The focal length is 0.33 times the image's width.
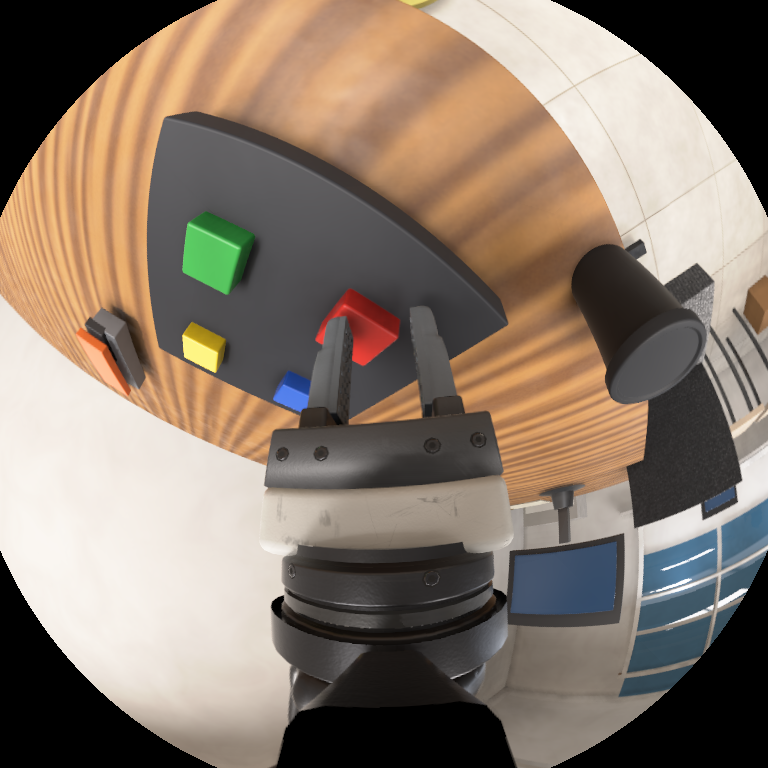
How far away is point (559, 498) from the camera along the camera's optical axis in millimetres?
722

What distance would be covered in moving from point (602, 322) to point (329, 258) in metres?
0.163

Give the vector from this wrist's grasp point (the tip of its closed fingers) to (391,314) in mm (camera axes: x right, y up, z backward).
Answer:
(6, 11, -22)

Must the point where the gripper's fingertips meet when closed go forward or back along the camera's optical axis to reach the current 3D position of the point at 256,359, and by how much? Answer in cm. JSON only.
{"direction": "forward", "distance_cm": 7.6}

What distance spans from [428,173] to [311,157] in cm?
6.5

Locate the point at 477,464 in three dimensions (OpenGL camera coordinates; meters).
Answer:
(0.025, -0.021, -0.061)

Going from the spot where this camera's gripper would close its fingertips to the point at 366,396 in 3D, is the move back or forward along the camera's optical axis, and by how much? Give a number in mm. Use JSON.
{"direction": "forward", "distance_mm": 106}

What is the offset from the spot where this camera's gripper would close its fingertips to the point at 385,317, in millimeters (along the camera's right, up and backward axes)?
(3, 8, -17)

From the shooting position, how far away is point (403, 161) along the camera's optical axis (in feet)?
0.334

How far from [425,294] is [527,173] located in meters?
0.102

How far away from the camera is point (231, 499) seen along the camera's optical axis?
3.049 ft

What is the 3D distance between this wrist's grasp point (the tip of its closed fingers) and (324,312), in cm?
4.6

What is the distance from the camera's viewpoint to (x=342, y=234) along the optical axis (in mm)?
108

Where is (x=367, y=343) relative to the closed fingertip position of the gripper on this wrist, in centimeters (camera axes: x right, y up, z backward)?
(-0.8, -0.7, -2.3)

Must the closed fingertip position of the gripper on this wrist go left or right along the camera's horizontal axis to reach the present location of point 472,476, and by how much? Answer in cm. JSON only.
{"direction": "right", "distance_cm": 2.5}

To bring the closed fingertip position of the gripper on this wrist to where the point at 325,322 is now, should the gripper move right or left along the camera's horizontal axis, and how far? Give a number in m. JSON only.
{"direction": "left", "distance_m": 0.034}

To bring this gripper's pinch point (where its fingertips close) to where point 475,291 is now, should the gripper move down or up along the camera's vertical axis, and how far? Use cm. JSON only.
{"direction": "up", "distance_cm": 2.0}

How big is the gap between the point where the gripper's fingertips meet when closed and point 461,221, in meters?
0.086

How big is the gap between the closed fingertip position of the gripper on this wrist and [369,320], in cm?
1.1

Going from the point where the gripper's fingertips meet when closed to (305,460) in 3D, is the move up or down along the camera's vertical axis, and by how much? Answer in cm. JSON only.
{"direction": "down", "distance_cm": 5.3}
